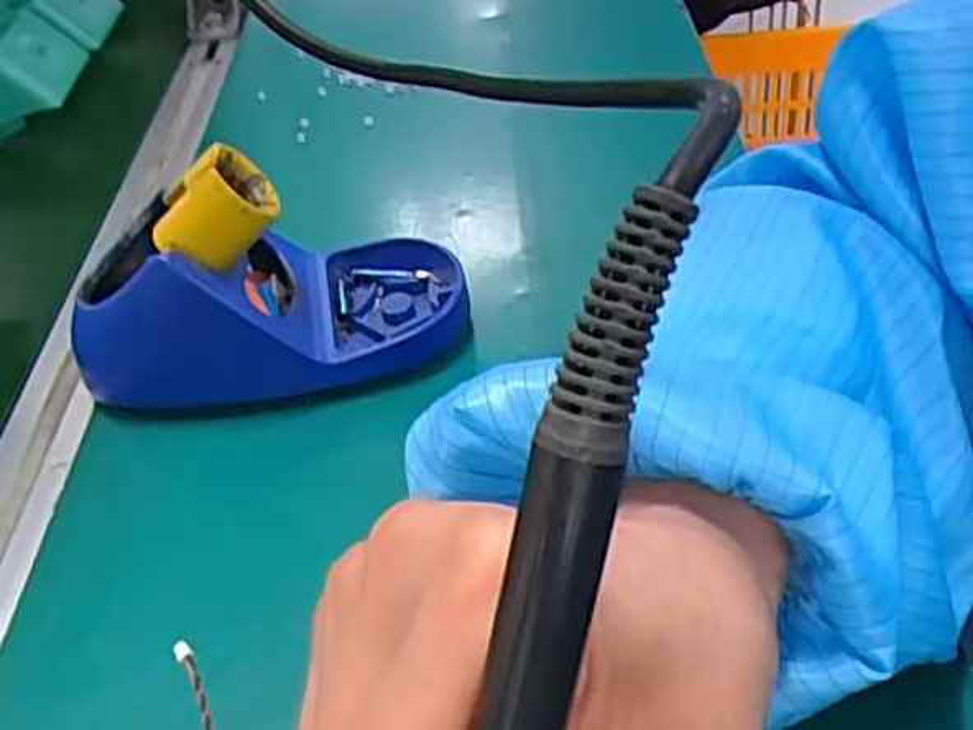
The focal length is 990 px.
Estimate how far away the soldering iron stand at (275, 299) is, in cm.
39.7
